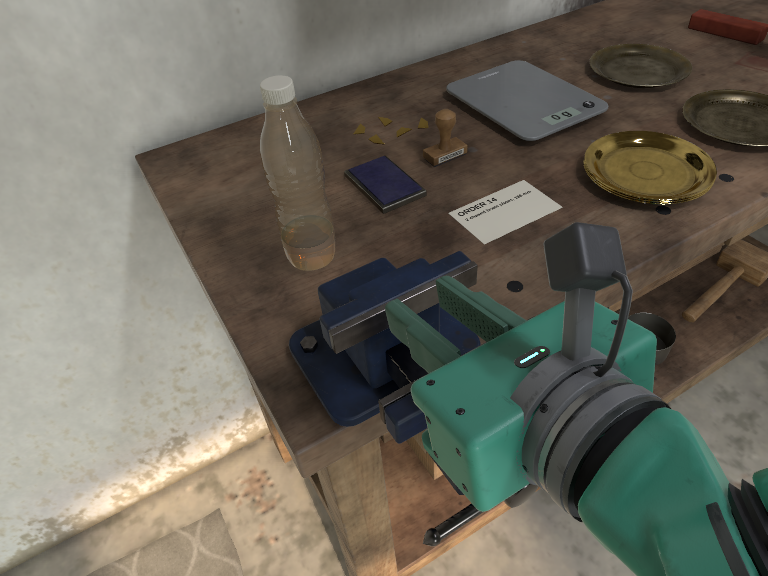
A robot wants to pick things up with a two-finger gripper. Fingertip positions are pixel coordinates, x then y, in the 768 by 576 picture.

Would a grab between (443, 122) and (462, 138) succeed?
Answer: Yes

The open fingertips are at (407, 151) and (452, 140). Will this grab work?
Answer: No

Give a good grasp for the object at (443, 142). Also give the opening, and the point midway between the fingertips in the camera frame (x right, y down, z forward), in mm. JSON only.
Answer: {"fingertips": [[425, 139], [469, 129]], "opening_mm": 67, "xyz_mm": [89, -216, 802]}

